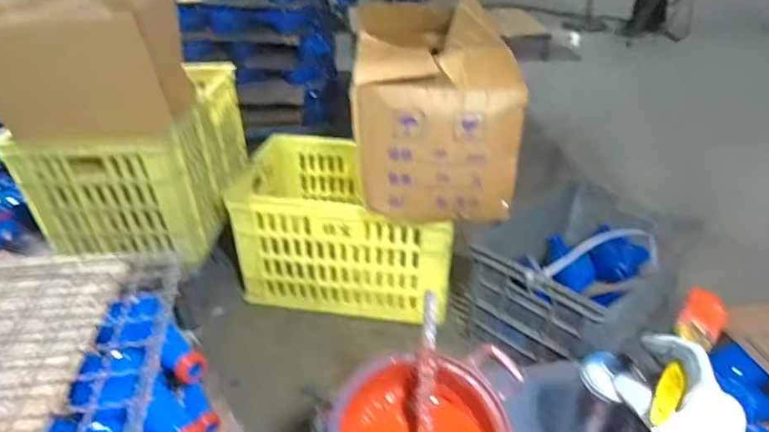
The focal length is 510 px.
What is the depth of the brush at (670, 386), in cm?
48.2
